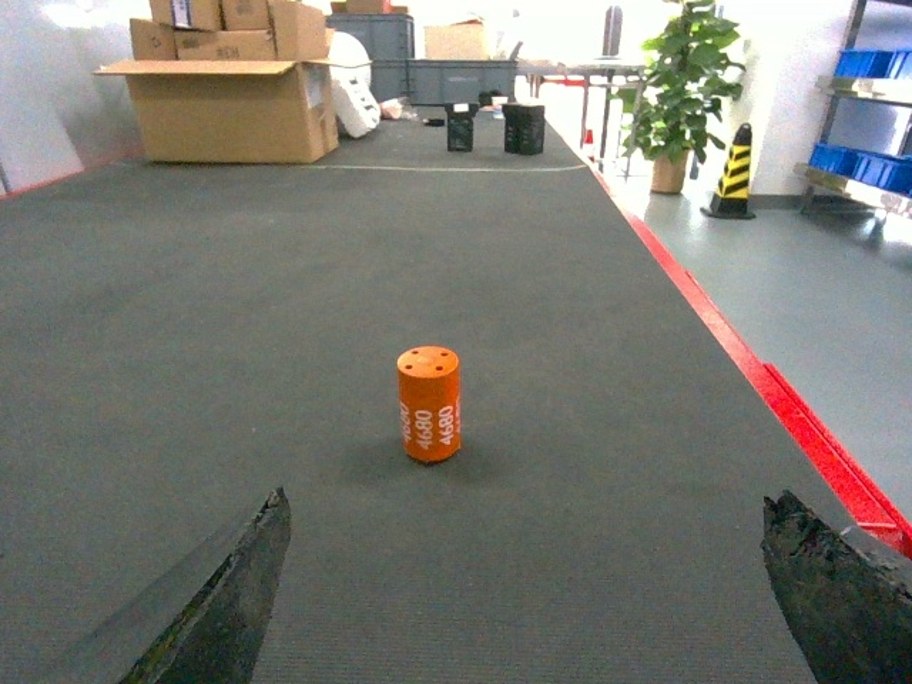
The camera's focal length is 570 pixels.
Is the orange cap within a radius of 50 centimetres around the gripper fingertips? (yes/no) Yes
